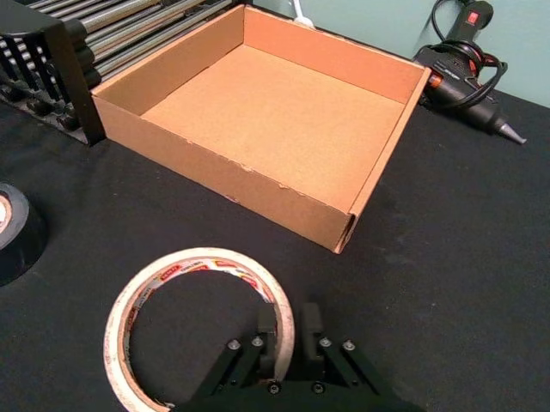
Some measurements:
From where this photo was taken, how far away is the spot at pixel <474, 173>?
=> 27.5 cm
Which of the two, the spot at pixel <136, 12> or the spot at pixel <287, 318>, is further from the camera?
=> The spot at pixel <136, 12>
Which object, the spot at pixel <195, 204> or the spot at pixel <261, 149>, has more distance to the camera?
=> The spot at pixel <261, 149>
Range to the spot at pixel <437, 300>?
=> 20.0 cm
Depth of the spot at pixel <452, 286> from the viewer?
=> 20.7 cm
